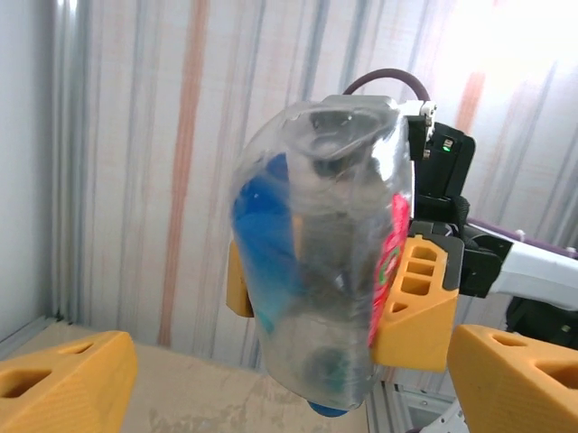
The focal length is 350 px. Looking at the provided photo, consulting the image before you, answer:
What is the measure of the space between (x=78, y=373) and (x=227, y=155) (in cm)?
66.7

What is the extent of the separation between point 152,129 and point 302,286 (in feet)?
2.310

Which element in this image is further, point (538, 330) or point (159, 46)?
point (159, 46)

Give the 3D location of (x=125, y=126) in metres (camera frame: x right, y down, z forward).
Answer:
(-0.331, -0.182, 0.726)

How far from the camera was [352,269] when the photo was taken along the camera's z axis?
9.7 cm

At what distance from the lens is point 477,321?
2.367ft

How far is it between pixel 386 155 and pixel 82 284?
919 millimetres

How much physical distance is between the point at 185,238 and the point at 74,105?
0.356 m

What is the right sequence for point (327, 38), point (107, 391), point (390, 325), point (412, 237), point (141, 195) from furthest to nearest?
point (141, 195)
point (327, 38)
point (412, 237)
point (390, 325)
point (107, 391)

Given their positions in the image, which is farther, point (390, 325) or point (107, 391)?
point (390, 325)

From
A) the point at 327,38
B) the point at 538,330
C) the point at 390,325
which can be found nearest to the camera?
the point at 390,325

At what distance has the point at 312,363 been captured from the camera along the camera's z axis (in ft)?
0.409

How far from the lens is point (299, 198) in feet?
0.313

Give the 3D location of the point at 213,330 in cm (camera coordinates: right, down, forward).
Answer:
(-16.7, 27.1, 81.8)

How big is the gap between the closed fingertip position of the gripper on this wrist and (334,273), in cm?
2.3

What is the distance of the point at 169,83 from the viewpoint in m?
0.695

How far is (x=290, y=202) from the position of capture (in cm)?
9.6

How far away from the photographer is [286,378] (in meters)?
0.137

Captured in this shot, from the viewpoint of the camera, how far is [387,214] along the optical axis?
0.308ft

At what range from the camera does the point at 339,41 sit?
2.100 ft

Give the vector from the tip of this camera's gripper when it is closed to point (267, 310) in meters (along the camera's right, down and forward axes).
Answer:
(-0.007, -0.002, 0.024)

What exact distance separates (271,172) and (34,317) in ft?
3.255

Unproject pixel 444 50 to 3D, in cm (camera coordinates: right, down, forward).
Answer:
(28.4, -29.2, 62.1)

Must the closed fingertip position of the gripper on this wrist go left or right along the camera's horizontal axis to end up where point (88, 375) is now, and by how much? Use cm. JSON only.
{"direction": "left", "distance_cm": 4.3}

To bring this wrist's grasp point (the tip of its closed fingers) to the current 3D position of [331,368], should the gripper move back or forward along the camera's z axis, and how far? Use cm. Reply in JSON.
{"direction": "forward", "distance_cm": 3.0}

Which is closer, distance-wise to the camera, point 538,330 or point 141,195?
point 538,330

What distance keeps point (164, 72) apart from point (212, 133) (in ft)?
0.488
